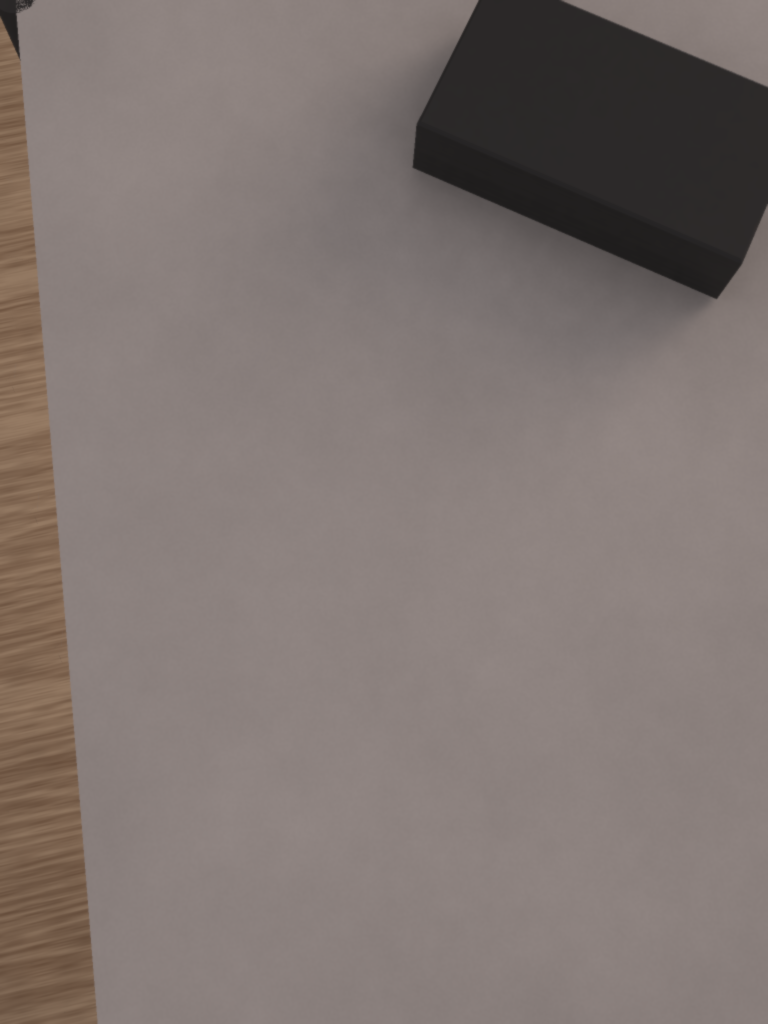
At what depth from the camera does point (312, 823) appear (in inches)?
11.58

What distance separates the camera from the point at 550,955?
0.289 meters

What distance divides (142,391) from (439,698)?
103 mm

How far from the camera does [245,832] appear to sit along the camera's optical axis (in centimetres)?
29.3

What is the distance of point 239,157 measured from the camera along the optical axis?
1.080 ft

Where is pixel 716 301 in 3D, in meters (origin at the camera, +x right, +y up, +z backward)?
(0.083, 0.052, -0.323)

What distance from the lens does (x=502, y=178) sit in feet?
1.029

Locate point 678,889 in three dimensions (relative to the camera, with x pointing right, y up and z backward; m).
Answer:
(0.066, -0.085, -0.293)

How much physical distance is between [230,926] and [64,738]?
130.5 centimetres

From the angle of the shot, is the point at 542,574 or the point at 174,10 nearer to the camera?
the point at 542,574

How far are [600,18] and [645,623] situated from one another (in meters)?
0.146

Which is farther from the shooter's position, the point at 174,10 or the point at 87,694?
the point at 174,10

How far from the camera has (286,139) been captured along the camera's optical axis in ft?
1.085

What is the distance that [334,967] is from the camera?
0.943 feet

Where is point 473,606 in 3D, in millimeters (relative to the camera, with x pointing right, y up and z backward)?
(21, -22, -306)

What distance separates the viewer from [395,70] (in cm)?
33.5

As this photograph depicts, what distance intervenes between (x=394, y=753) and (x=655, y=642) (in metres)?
0.066

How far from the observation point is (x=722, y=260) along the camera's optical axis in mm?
304

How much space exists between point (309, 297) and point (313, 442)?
0.037 meters

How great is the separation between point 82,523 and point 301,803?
0.274 feet
